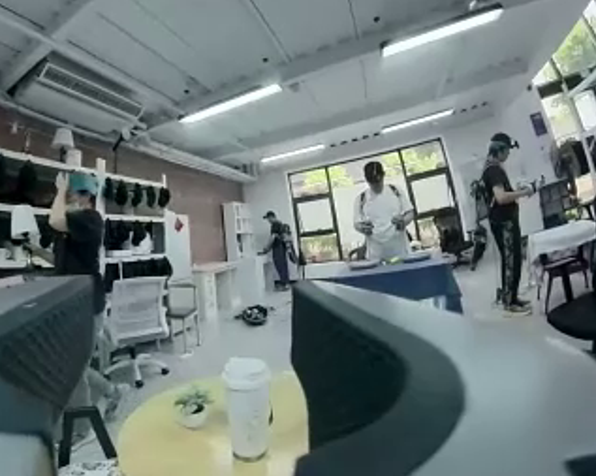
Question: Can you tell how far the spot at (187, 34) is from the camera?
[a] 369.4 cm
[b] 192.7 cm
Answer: b

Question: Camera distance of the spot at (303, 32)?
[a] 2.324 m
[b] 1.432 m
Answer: a

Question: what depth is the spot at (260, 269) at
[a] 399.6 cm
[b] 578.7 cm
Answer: b

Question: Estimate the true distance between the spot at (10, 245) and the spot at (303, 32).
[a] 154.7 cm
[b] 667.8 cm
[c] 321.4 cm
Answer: c

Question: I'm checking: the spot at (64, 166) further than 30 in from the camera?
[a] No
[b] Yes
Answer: b

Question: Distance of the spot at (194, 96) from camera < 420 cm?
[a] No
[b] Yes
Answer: b

